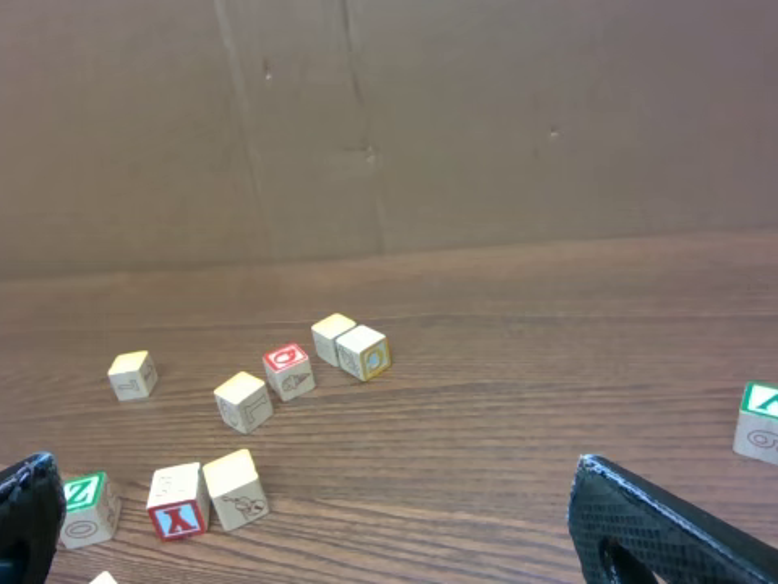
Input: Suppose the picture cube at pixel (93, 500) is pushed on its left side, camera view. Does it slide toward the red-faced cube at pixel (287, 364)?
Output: yes
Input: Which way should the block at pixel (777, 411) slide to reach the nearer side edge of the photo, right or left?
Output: right
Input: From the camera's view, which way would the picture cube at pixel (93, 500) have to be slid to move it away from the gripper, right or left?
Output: left
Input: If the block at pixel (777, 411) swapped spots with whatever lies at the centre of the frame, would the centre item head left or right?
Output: right
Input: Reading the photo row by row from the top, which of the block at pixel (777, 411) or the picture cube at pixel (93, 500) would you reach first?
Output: the block
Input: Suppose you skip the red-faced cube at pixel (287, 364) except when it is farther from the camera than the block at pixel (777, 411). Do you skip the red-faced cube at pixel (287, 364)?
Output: no
